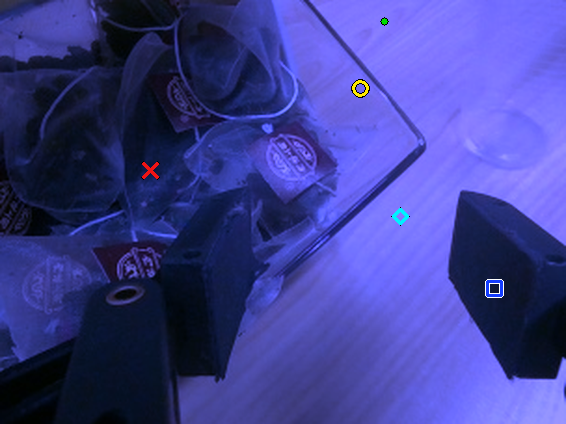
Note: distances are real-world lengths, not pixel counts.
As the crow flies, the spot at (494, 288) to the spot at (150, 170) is 104 mm.
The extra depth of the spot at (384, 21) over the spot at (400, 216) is 95 mm.
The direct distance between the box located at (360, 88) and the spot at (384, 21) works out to 77 mm.
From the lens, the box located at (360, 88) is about 246 mm away.
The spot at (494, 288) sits 82 mm from the camera.
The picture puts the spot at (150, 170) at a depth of 131 mm.
